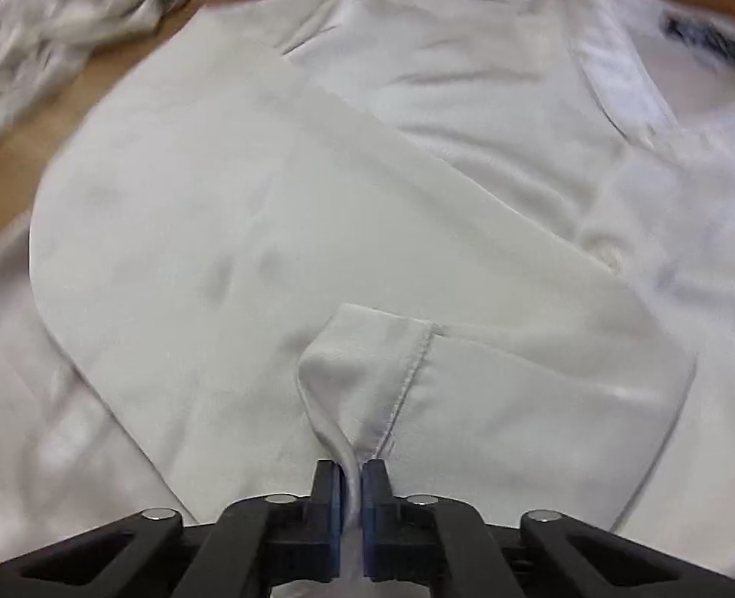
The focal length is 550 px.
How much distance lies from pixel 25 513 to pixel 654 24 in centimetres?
39.1

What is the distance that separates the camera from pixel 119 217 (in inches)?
8.85

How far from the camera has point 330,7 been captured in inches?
12.24

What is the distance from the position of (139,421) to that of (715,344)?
210 millimetres

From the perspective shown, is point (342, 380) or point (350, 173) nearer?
point (342, 380)

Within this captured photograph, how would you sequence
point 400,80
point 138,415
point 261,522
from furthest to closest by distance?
1. point 400,80
2. point 138,415
3. point 261,522

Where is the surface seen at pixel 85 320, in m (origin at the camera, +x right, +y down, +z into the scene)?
(-0.113, 0.007, 0.208)

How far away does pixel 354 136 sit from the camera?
0.224 metres

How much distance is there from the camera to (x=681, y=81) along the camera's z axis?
0.807 feet

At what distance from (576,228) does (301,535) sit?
0.172 metres

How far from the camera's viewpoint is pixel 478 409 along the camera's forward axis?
0.157 metres

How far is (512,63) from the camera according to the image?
26.8 cm

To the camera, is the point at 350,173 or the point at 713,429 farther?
the point at 350,173

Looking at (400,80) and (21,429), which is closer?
(21,429)

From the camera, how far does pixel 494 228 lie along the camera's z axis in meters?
0.193

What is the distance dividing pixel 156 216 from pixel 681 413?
0.213 meters

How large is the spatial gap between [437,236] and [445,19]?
0.576ft

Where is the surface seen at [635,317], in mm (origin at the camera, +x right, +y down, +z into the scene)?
(94, 5, 184)

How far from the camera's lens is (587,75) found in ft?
0.806

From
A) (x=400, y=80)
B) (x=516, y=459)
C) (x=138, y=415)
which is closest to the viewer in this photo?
(x=516, y=459)

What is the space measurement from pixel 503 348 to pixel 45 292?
0.189 meters

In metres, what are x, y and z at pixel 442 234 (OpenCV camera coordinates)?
(0.026, -0.022, 0.195)

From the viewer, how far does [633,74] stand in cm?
23.7
